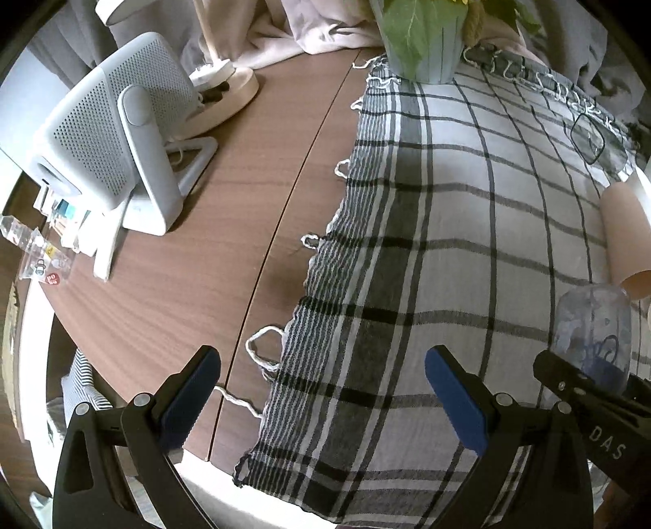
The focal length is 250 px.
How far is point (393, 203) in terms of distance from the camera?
179mm

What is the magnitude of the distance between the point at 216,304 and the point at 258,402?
0.083 m

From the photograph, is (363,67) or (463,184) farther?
(363,67)

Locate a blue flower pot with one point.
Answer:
[443,60]

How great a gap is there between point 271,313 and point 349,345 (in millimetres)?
60

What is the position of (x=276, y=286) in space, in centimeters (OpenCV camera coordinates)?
(-3.4, 0.7, 18.1)

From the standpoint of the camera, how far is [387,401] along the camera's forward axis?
0.446 ft

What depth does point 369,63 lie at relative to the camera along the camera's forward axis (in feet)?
0.908

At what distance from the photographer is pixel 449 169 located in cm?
18.2

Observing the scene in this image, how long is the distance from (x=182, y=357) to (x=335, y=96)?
33.4 centimetres

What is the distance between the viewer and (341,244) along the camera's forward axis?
17.7cm

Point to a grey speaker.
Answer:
[109,150]

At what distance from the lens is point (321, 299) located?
0.166 metres

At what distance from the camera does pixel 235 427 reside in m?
0.150

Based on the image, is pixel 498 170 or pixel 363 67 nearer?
pixel 498 170

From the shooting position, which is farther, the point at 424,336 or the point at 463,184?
the point at 463,184

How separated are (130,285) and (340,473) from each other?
0.266 meters

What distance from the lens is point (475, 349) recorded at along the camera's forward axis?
0.135 m

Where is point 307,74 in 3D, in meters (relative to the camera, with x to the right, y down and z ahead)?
(-0.023, -0.314, 0.296)
